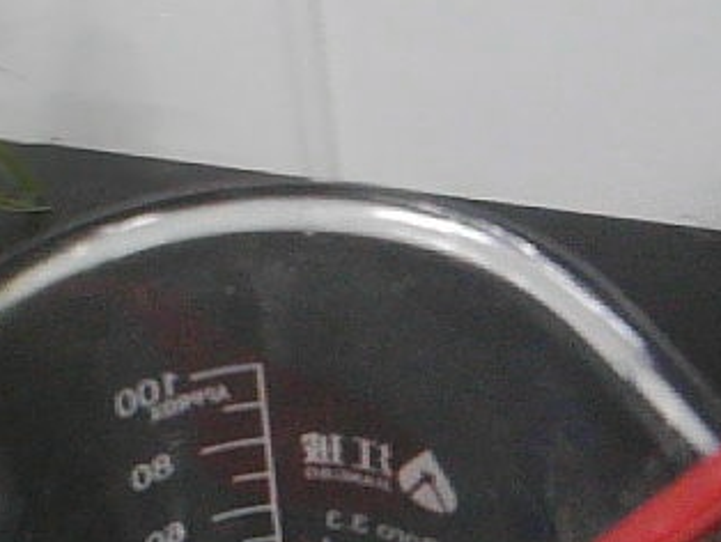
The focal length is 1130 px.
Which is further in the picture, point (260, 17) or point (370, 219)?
point (260, 17)

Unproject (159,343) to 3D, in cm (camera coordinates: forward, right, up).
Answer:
(12.0, -2.2, -0.8)

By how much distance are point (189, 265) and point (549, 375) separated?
38 mm

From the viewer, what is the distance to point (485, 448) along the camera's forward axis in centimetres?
12.2

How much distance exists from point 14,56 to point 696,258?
0.783 metres

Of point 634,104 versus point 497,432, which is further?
point 634,104

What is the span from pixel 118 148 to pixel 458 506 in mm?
1178

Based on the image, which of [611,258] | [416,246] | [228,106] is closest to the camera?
[416,246]

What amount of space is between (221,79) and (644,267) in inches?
18.86

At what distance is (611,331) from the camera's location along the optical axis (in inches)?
4.19

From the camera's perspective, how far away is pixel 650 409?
0.336 ft

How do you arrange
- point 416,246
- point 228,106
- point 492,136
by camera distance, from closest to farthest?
point 416,246, point 492,136, point 228,106

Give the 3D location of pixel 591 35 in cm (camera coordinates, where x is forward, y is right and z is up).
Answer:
(95.6, 19.0, 19.5)

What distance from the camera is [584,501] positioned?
111 millimetres

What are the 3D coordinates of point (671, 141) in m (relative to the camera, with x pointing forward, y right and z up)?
(0.959, 0.256, 0.107)

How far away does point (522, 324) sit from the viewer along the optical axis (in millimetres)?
112

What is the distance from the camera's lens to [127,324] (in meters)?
0.117

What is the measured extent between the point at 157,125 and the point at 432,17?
1.162 feet

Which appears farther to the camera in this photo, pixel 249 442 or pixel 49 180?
pixel 49 180

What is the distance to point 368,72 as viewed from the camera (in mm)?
1069

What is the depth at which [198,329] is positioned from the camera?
0.121 meters

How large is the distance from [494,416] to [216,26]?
1051 mm

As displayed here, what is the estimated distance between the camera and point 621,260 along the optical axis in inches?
36.32
